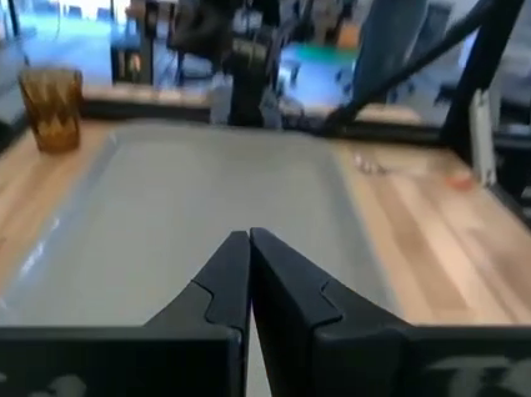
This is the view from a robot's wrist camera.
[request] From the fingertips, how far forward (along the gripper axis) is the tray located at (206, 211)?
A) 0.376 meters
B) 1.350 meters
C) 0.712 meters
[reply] A)
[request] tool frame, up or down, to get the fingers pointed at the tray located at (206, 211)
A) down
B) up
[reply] A)
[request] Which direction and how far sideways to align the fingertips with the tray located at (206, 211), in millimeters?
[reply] 15 millimeters left
